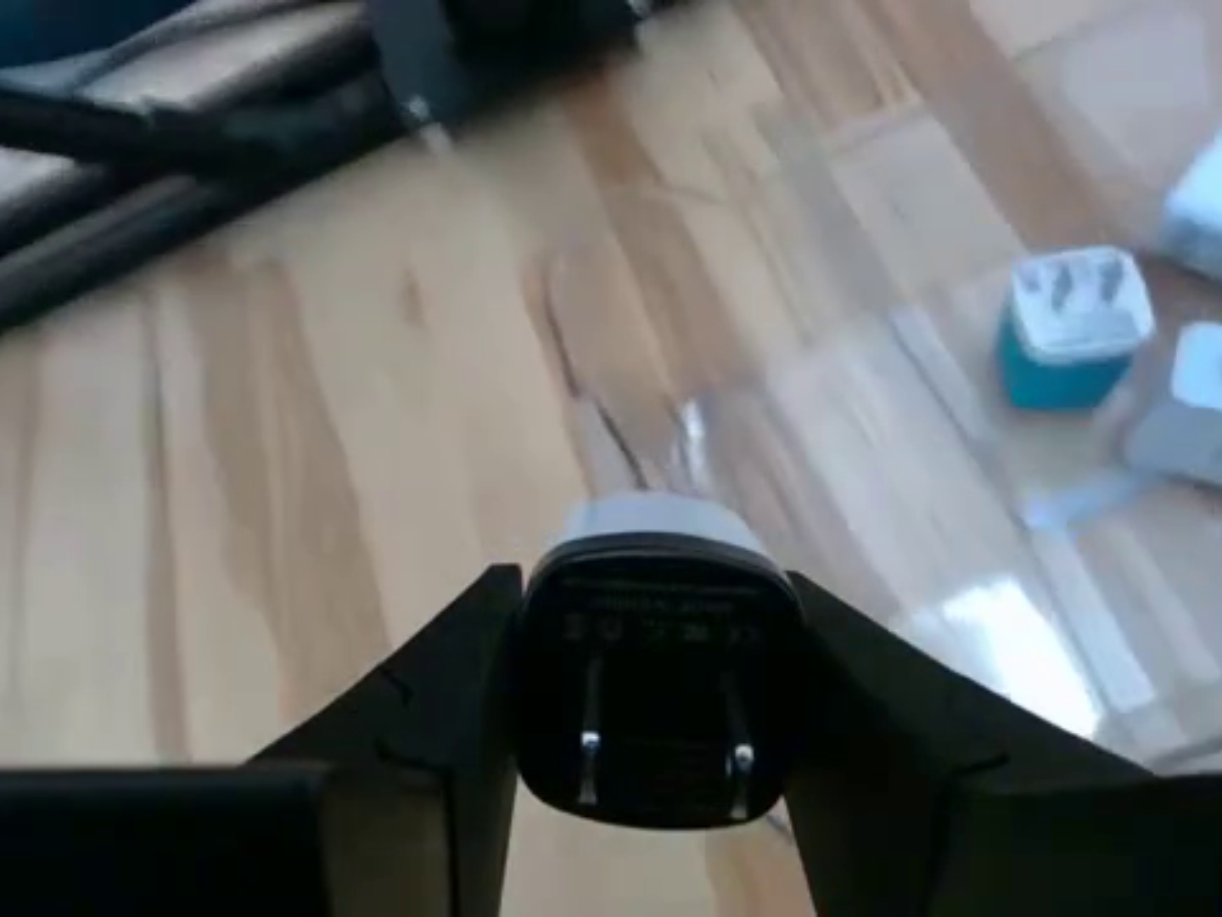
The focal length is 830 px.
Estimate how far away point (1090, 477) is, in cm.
24.5
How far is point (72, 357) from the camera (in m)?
0.40
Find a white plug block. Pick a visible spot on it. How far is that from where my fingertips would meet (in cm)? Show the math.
Where the fingertips would meet: pixel (644, 604), depth ≈ 10.9 cm
White plug block: pixel (655, 648), depth ≈ 8.0 cm
Forward = object depth − fingertip depth = 8.0 − 10.9 = -2.9 cm
Right of the fingertips ≈ -0.2 cm
Down from the fingertips ≈ -0.1 cm
Total distance = √(forward² + right² + down²) = √((-2.9)² + (-0.2)² + (-0.1)²) = 2.9 cm
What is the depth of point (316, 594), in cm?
31.4
